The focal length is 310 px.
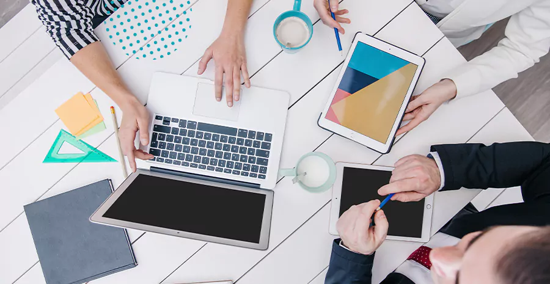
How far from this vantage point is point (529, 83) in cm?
157

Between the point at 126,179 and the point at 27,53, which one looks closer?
the point at 126,179

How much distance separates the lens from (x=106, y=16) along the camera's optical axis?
3.69 ft

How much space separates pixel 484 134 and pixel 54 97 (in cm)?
125

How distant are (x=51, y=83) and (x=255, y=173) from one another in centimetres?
65

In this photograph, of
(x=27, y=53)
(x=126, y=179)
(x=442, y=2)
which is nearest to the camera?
(x=126, y=179)

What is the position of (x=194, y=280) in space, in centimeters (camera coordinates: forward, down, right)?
(89, 39, -23)

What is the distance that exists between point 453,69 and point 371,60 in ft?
0.81

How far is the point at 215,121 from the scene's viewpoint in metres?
0.88

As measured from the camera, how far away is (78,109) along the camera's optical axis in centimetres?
91

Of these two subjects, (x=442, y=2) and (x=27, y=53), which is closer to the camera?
(x=442, y=2)

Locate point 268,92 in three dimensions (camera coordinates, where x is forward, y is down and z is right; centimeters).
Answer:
(90, -14, -2)

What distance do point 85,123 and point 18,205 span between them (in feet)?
0.99

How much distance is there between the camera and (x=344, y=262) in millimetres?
809

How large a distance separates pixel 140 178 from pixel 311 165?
0.45 meters

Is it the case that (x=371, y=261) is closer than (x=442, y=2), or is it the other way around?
(x=371, y=261)

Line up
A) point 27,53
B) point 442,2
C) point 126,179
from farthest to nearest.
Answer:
1. point 27,53
2. point 442,2
3. point 126,179

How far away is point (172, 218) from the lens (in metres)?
0.72

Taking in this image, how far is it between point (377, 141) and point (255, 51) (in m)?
0.44

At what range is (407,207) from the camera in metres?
0.87

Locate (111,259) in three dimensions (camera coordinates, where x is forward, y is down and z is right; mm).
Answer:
(870, 326, -452)

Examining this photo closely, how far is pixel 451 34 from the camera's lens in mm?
1128

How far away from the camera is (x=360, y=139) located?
874 millimetres
